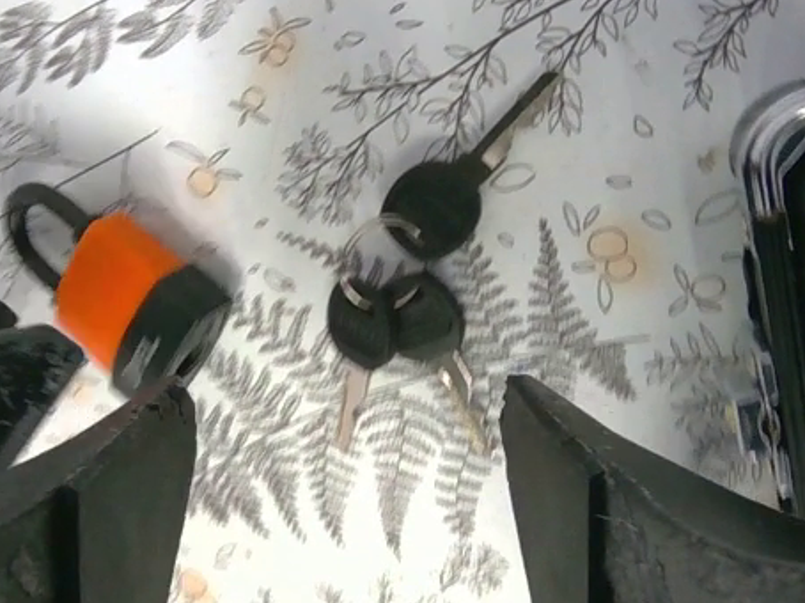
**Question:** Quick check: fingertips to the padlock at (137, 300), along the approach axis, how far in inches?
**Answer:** It's 1.8 in.

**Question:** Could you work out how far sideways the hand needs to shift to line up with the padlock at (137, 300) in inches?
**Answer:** Just about 2.2 in to the left.

